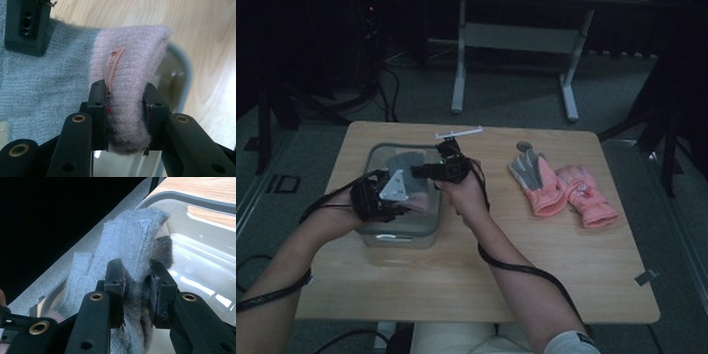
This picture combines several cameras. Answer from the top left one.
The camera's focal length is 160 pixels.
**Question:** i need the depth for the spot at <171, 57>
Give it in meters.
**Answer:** 0.241 m

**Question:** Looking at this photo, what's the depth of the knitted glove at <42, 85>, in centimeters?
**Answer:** 12.4 cm

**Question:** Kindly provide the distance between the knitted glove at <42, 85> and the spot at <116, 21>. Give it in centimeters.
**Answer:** 20.7 cm

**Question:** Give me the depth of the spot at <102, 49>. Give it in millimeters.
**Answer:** 120 mm

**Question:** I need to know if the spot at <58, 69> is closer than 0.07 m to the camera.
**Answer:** Nope

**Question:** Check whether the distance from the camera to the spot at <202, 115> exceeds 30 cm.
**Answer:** Nope

